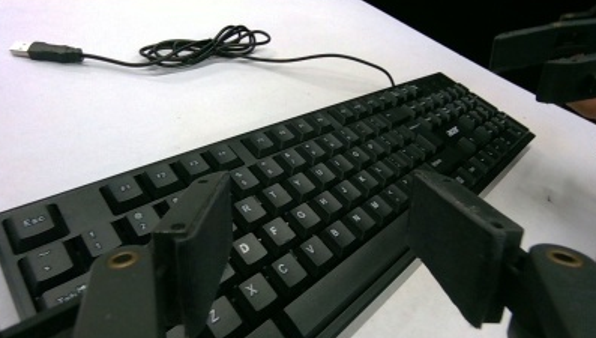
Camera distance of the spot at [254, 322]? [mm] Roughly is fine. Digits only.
136

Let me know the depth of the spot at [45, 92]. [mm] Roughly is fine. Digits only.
226

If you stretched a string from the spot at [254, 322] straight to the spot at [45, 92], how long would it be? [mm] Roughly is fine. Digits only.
217

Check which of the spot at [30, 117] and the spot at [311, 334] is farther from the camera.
spot at [30, 117]

